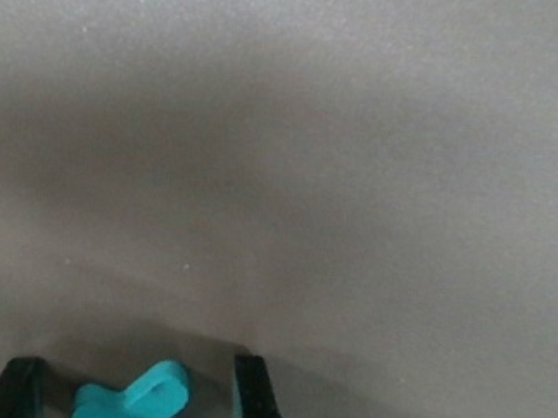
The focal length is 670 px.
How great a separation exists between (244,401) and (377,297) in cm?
4.2

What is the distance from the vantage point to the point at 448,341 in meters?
0.170

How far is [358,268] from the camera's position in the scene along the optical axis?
0.527 feet

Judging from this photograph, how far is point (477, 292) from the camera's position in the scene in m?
0.168

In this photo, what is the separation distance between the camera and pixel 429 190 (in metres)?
0.159

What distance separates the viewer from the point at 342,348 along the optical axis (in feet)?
0.543

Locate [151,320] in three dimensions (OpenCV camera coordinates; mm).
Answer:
(-30, 26, 155)

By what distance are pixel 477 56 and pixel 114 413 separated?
0.114 m

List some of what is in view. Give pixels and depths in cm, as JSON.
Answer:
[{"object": "teal letter", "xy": [130, 408], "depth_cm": 15.3}]

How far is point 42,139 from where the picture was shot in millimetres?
139

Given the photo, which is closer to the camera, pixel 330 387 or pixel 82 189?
pixel 82 189

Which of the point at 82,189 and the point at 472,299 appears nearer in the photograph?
the point at 82,189

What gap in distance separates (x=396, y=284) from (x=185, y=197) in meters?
0.053

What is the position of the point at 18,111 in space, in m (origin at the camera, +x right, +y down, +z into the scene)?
(-0.056, -0.021, 0.136)

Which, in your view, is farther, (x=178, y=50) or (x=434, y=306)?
(x=434, y=306)

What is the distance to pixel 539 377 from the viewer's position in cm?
17.7

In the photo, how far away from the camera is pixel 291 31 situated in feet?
0.469

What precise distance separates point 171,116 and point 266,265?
41 mm
